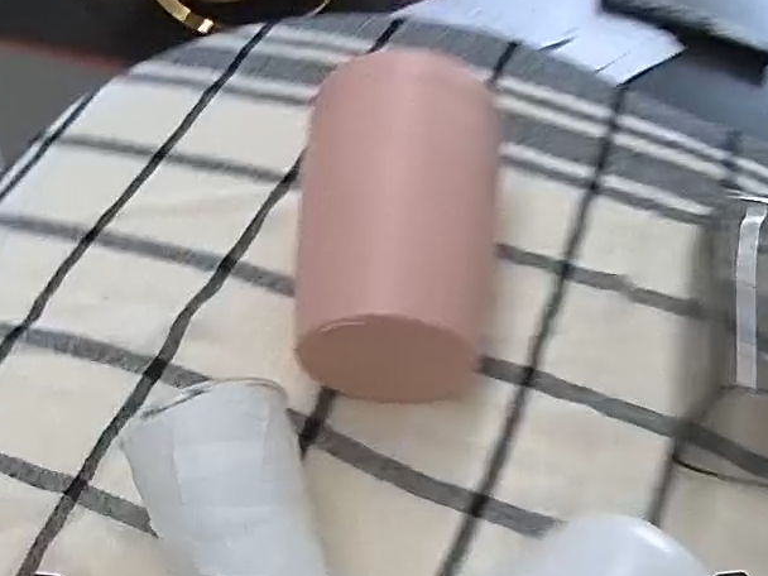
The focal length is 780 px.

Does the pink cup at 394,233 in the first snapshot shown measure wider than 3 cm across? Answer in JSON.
{"estimate": true}
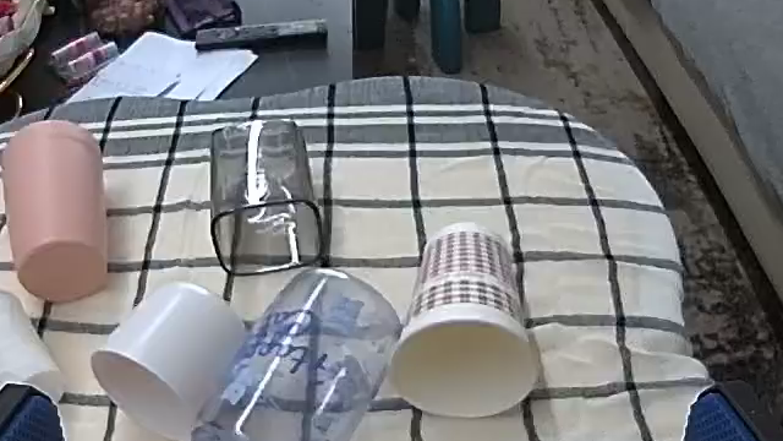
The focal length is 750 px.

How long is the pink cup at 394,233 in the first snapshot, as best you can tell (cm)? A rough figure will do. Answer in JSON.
{"estimate_cm": 12}
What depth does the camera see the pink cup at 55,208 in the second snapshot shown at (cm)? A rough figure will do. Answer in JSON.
{"estimate_cm": 43}
